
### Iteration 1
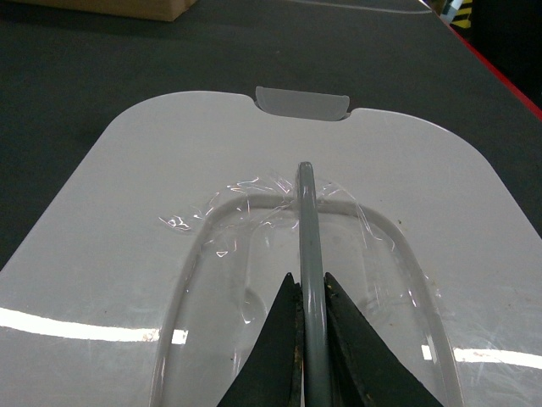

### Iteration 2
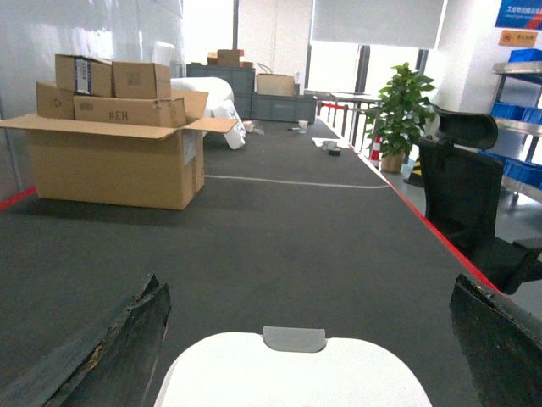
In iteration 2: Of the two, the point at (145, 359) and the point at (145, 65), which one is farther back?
the point at (145, 65)
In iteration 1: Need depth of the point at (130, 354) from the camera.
10 cm
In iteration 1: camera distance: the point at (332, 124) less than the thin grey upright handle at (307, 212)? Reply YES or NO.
NO
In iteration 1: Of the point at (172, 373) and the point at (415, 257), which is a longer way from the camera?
the point at (415, 257)
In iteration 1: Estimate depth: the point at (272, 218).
16 cm
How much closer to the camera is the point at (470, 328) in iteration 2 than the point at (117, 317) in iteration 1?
2 cm
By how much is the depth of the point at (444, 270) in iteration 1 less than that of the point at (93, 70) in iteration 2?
86 cm
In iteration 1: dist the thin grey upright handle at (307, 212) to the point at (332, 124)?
11 cm
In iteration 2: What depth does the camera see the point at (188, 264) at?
77 cm
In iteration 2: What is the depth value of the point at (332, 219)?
106 cm
